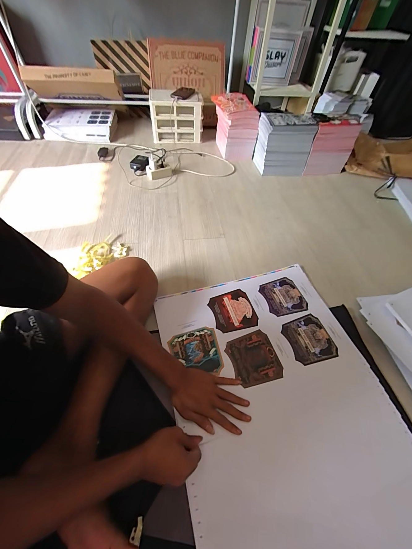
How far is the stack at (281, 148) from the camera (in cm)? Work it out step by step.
Endpoints: (255, 143), (312, 143)
True span ≈ 27.1 cm
Span in pixels = 312 - 255 = 57 px
Focal length ≈ 220 px
Distance = focal length × true span / span in pixels = 220 × 27.1 / 57 = 104.6 cm
